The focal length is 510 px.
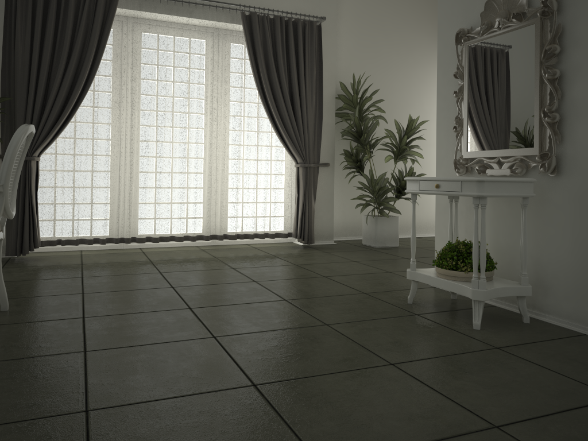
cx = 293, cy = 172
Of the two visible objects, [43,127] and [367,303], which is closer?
[367,303]

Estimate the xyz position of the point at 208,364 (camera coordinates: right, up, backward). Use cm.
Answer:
(-36, -80, -212)

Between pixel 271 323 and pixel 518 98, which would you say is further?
pixel 518 98

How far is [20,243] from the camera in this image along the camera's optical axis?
4602mm

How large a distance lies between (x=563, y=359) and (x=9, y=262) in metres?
4.34

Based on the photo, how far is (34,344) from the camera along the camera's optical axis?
233cm

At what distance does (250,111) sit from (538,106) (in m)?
3.42

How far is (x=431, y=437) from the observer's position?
154cm

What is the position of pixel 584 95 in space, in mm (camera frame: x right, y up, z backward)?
(1538, 410, -2680)

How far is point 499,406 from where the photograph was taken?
1.77 meters

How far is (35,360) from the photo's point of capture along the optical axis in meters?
2.13

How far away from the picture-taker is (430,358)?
2235 millimetres

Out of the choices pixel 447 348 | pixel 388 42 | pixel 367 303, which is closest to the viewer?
pixel 447 348

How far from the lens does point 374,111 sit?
22.1 ft

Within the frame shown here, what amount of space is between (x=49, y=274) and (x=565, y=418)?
3.65m

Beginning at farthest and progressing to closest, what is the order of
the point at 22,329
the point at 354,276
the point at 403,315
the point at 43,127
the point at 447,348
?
the point at 43,127 > the point at 354,276 > the point at 403,315 > the point at 22,329 > the point at 447,348

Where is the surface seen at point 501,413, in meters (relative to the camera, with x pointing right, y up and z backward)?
(0.70, -0.81, -1.71)

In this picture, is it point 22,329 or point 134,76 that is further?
point 134,76

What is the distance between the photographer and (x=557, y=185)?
2827mm

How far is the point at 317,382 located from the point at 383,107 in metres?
5.24

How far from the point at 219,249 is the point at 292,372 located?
11.6ft

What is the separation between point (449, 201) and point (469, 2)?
1.38 m

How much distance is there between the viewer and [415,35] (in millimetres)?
6995
